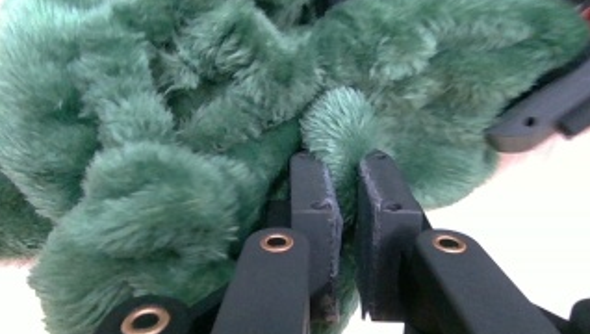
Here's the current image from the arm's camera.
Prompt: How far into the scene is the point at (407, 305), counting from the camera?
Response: roughly 0.077 metres

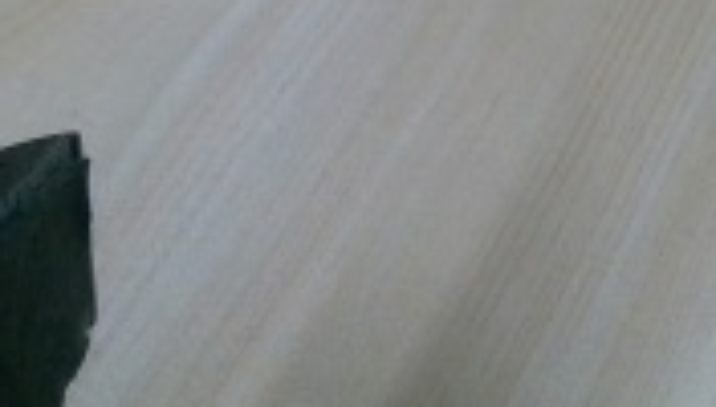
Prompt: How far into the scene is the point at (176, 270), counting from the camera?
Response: roughly 0.154 metres

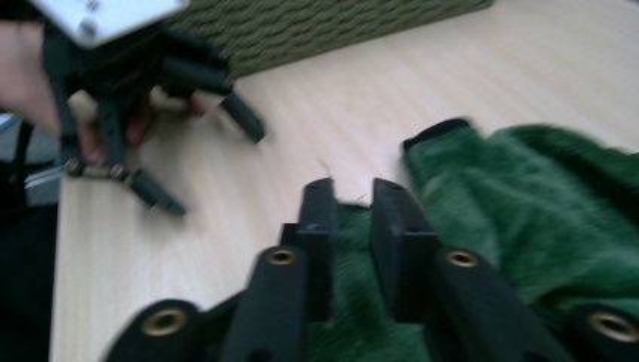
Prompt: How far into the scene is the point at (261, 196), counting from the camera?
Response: roughly 0.236 metres

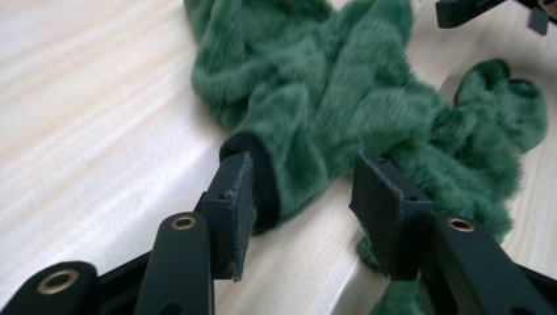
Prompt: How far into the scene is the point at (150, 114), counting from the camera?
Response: roughly 0.167 metres

